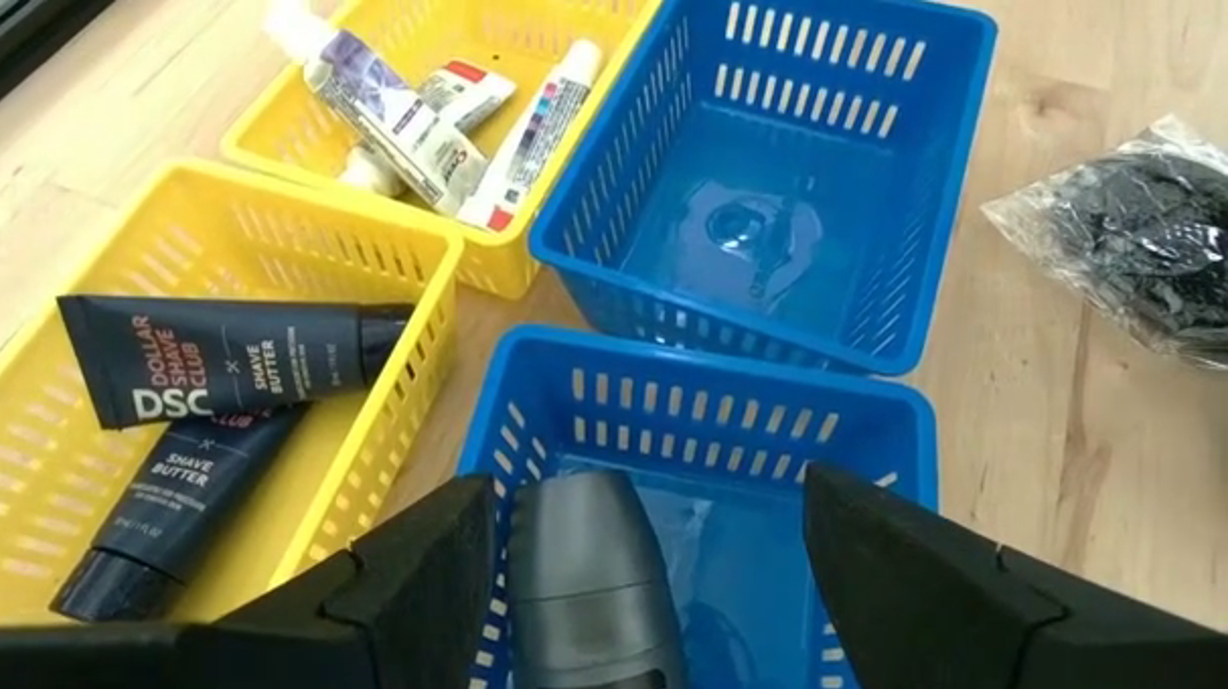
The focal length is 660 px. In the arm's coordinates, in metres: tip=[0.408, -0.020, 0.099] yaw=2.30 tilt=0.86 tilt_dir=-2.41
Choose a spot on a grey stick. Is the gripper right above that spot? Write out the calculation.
Grey stick: pixel (600, 596)
Going straight down, the gripper lands at: (629, 563)
Gap right in the image ~ -0.007 m
Gap up in the image ~ -0.007 m
Image right, in the arm's axes = (cos(yaw), sin(yaw)) = (cos(2.30), sin(2.30)) = (-0.666, 0.746)
Image up, in the arm's axes = (-sin(yaw), cos(yaw)) = (-0.746, -0.666)
Move = gap right * image right + gap up * image up = -0.007 * (-0.666, 0.746) + (-0.007) * (-0.746, -0.666) = (0.010, -0.001) m
Goal = tip + move = (0.408, -0.020) + (0.010, -0.001) = (0.418, -0.021) m
Distance to move = sqrt(0.010**2 + (-0.001)**2) = 0.010 m
Lined up (within 0.02 m)? 0.010 < 0.02, so yes
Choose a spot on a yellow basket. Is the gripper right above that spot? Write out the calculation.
Yellow basket: pixel (55, 487)
Going straight down, the gripper lands at: (629, 563)
Gap right in the image ~ -0.172 m
Gap up in the image ~ 0.027 m
Image right, in the arm's axes = (cos(yaw), sin(yaw)) = (cos(2.30), sin(2.30)) = (-0.666, 0.746)
Image up, in the arm's axes = (-sin(yaw), cos(yaw)) = (-0.746, -0.666)
Move = gap right * image right + gap up * image up = -0.172 * (-0.666, 0.746) + 0.027 * (-0.746, -0.666) = (0.094, -0.146) m
Goal = tip + move = (0.408, -0.020) + (0.094, -0.146) = (0.502, -0.166) m
Distance to move = sqrt(0.094**2 + (-0.146)**2) = 0.174 m
Lined up (within 0.02 m)? 0.174 >= 0.02, so no
